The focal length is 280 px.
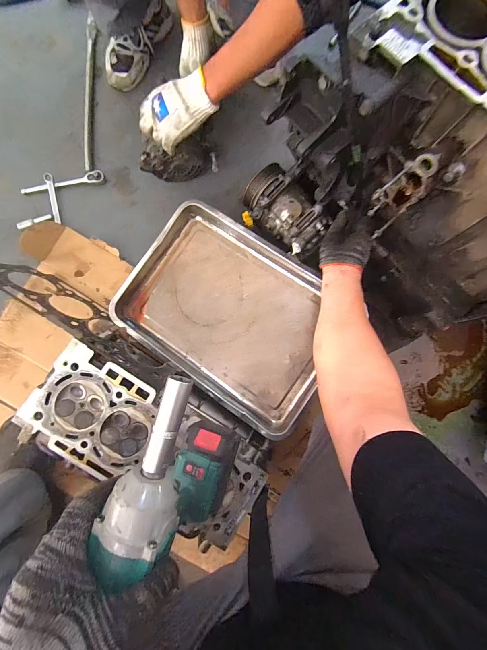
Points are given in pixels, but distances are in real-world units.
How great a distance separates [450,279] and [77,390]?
2.386 ft

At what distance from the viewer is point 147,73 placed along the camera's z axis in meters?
0.756

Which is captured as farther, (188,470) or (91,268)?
(91,268)

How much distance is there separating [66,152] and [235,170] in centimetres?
43.1

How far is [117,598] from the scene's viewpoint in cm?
19.5

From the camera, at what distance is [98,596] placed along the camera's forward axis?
193 millimetres

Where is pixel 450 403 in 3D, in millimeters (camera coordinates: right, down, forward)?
(575, 217, 786)

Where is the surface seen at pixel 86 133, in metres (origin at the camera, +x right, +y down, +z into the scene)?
(-0.402, -0.489, 0.724)

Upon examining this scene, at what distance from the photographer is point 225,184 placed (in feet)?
2.551

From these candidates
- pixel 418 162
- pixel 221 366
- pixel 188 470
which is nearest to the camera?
pixel 188 470

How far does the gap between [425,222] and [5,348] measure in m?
0.941

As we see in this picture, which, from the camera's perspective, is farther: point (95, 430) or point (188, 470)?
point (95, 430)

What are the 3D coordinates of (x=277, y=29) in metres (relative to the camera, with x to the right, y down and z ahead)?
(0.053, -0.457, 0.439)

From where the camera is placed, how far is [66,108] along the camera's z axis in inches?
28.79

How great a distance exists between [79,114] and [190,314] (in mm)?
604

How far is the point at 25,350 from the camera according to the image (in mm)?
679

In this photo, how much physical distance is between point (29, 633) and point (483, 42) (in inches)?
28.47

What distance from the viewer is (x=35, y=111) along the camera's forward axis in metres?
0.716

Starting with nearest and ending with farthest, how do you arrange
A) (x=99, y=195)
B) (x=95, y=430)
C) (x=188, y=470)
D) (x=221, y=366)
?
(x=188, y=470), (x=95, y=430), (x=221, y=366), (x=99, y=195)

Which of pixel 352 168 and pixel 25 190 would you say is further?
pixel 25 190

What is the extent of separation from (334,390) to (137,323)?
0.493 meters

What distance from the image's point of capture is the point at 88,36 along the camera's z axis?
74.9cm

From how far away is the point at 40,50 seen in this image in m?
0.731
